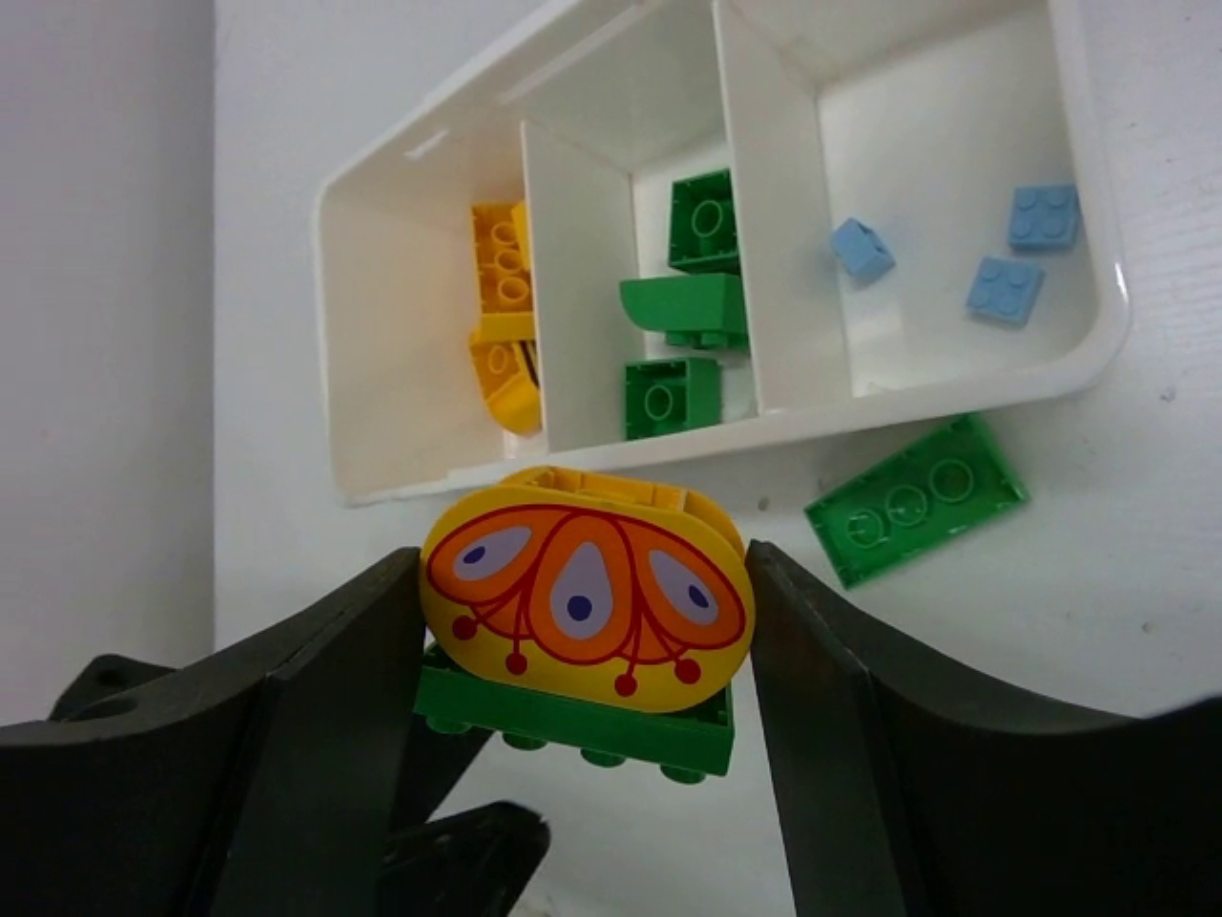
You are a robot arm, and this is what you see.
[INFO] camera range to the green brick located at x=673, y=396: 10.9 in
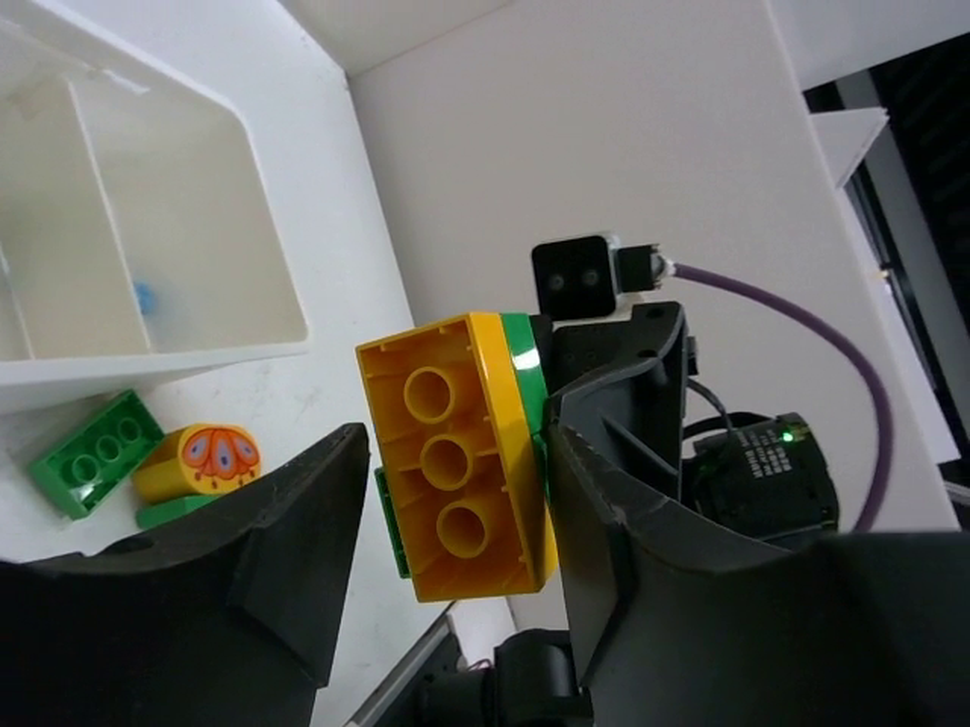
[INFO] camera range to the yellow lego located at x=440, y=379: 5.6 in
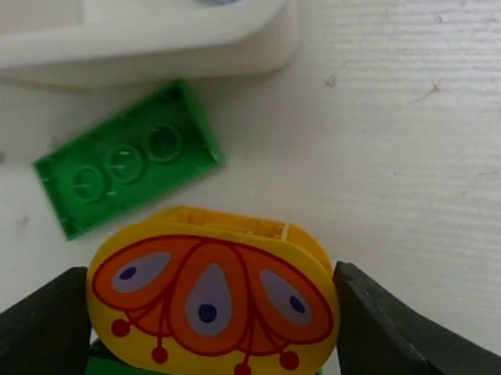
[INFO] camera range to the green lego located at x=155, y=146: 7.7 in
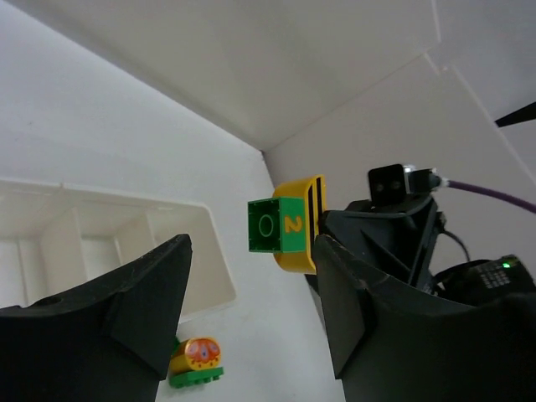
[INFO] camera range to the green lego located at x=190, y=378: 14.8 in
